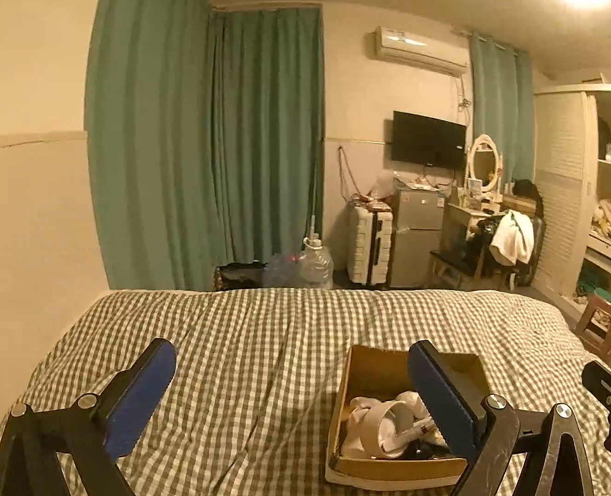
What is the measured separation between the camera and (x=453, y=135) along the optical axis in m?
2.162

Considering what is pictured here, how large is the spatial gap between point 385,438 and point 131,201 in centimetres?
123.9

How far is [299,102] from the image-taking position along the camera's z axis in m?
2.181

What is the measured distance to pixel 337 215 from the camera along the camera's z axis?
2.463m

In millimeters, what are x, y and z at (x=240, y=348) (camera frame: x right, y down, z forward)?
(-133, 206, 543)

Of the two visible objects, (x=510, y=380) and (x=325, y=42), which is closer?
(x=510, y=380)

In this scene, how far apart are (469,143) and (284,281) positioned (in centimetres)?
212.7

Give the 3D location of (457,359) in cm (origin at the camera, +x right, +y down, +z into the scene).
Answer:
(24.2, 17.2, 37.4)

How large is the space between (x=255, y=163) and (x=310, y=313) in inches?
77.44

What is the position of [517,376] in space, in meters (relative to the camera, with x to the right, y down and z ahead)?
(0.453, 0.260, 0.425)

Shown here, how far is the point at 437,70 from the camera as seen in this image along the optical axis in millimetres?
2037

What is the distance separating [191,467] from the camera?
297mm

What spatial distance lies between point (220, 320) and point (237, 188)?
1.948m

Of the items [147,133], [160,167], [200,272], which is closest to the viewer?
[147,133]

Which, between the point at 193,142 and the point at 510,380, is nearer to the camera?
the point at 510,380

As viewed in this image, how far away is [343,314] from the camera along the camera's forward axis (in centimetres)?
64.4

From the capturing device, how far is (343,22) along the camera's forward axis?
1.925 metres

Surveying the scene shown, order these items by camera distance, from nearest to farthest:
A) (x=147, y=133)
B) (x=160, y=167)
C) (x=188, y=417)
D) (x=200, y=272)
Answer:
(x=188, y=417), (x=147, y=133), (x=160, y=167), (x=200, y=272)

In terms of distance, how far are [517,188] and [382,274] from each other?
67.94 inches

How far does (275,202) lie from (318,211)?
38.1 cm

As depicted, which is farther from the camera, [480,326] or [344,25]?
[344,25]

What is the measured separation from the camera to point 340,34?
1.970 meters

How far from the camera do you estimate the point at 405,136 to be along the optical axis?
2184mm
